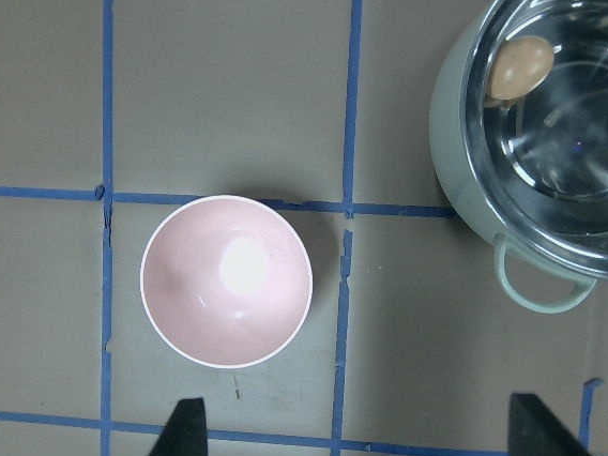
Input: How deep is the pink bowl near x=228, y=275 relative to the fingertips, in the gripper's pointing direction?
A) 59 centimeters
B) 18 centimeters
C) 32 centimeters
Output: C) 32 centimeters
Input: Forward distance along the tool axis, fingertips to the pot near x=546, y=170?
A) 38 centimeters
B) 26 centimeters
Output: B) 26 centimeters
Input: How far do the fingertips need to slide left or right to match up with the smooth tan egg near x=522, y=63?
A) left by 15 centimeters
B) right by 15 centimeters
Output: B) right by 15 centimeters
Input: Compute the lateral displacement of the pink bowl near x=228, y=275 from the center of the fingertips.
A) left by 10 centimeters
B) right by 10 centimeters
Output: A) left by 10 centimeters
Input: Give me the in-plane correction for aiming the gripper at the pot near x=546, y=170.
A) left by 18 centimeters, down by 8 centimeters
B) right by 18 centimeters, down by 8 centimeters
C) left by 18 centimeters, up by 8 centimeters
D) right by 18 centimeters, up by 8 centimeters
Output: D) right by 18 centimeters, up by 8 centimeters
